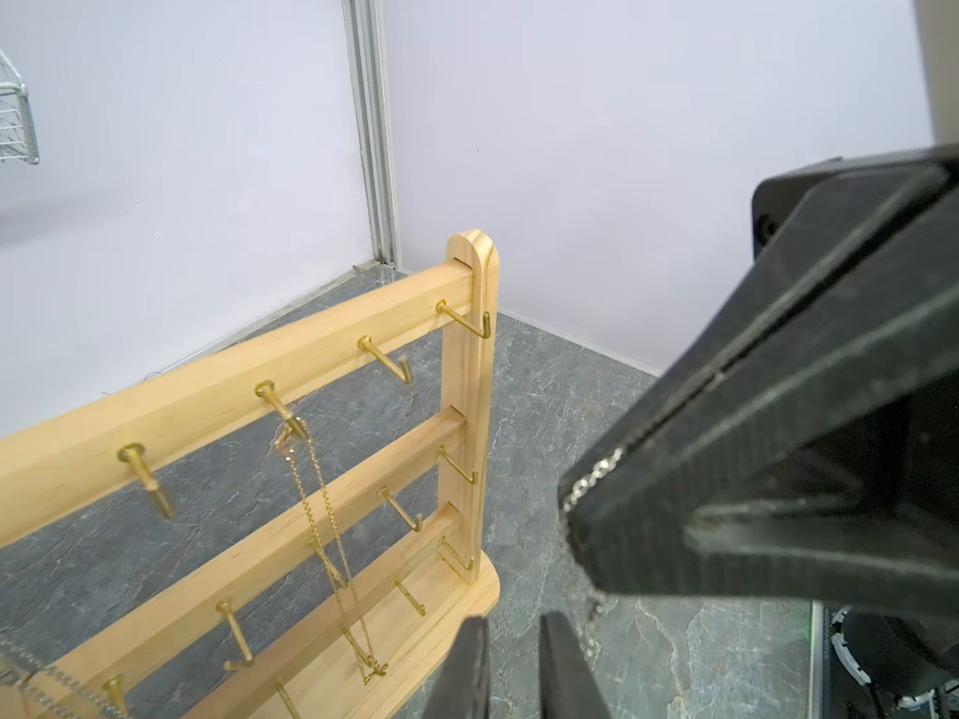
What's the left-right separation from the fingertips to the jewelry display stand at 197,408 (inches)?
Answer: left by 4.0 inches
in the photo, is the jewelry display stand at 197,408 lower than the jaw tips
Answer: no
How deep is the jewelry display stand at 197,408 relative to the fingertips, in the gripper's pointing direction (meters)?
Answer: approx. 0.066 meters
